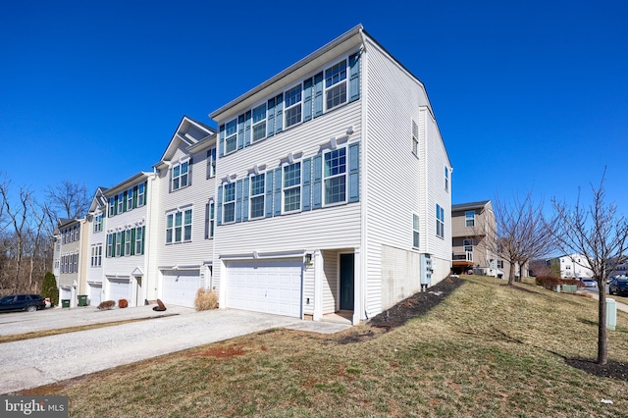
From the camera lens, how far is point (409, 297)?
1432 cm

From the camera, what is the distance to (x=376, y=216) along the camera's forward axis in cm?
1212

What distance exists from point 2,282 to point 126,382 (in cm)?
5488

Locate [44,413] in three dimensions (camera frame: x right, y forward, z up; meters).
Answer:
(-4.16, 5.76, -3.16)

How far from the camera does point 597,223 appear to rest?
25.8ft

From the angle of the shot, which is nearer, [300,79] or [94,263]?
[300,79]

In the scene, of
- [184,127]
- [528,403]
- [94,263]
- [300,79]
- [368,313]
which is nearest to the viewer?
[528,403]

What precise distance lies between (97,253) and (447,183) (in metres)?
28.0

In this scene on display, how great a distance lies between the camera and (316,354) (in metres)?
8.00

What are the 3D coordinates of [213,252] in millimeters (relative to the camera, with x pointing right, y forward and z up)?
(-4722, 17500, -2050)

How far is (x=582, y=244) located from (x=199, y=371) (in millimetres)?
8361

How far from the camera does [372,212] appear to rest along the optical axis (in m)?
11.9

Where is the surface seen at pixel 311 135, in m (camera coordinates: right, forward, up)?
(-0.09, 13.55, 2.66)

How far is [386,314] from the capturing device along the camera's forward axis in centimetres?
1170

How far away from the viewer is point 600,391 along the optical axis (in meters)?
6.04

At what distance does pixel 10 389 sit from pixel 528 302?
16.7m

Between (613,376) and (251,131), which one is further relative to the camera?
(251,131)

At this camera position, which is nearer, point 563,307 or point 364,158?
point 364,158

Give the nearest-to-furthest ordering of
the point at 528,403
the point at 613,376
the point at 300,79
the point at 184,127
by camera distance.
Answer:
1. the point at 528,403
2. the point at 613,376
3. the point at 300,79
4. the point at 184,127

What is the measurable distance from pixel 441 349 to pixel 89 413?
6693mm

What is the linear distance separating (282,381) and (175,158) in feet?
63.5

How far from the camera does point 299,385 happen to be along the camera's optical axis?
627cm

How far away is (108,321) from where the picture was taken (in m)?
15.5
